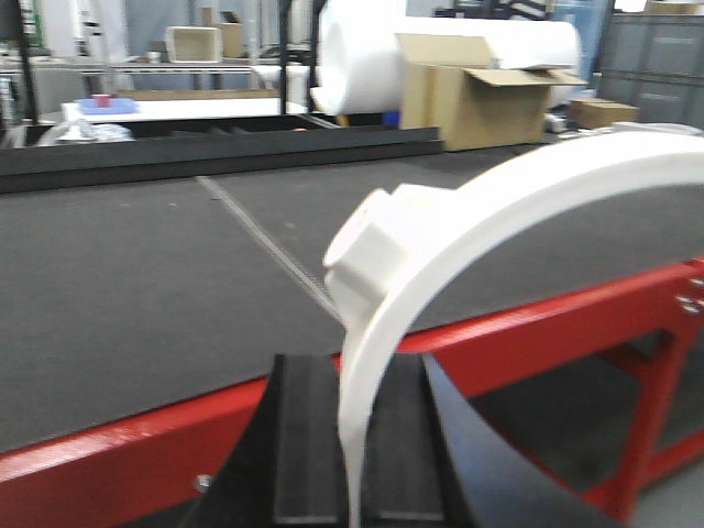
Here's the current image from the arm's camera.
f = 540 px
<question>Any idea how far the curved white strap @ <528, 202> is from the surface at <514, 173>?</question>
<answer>1 centimetre</answer>
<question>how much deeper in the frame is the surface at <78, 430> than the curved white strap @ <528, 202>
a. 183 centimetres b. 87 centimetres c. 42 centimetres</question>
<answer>c</answer>
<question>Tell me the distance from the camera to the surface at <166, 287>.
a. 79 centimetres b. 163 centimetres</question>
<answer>a</answer>
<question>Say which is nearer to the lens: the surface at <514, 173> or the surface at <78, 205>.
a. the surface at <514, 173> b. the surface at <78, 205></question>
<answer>a</answer>
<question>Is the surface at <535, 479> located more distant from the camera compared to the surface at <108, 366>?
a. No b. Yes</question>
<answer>a</answer>
